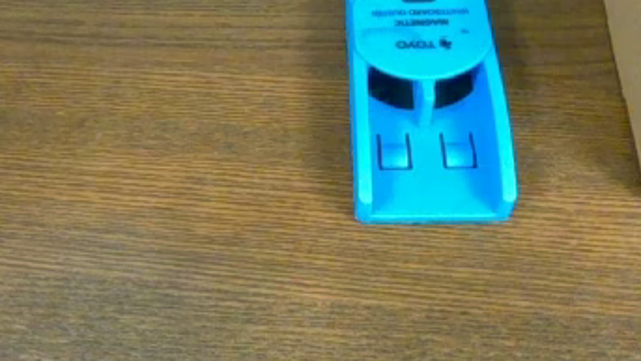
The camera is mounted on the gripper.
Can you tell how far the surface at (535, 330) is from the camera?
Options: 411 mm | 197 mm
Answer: 197 mm
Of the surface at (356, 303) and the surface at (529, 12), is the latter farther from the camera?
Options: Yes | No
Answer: Yes
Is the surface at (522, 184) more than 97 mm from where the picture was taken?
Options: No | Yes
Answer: Yes
